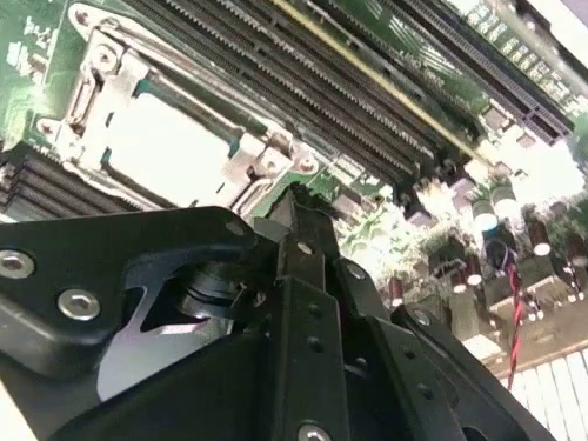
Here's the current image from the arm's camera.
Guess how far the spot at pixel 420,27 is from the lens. 13.5 centimetres
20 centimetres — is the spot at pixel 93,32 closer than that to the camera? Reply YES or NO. YES
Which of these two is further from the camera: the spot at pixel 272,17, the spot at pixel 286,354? the spot at pixel 272,17
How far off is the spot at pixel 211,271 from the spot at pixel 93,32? 10.3 centimetres
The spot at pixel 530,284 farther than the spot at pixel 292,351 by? 11.5 centimetres
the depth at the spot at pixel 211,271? 10.5 centimetres
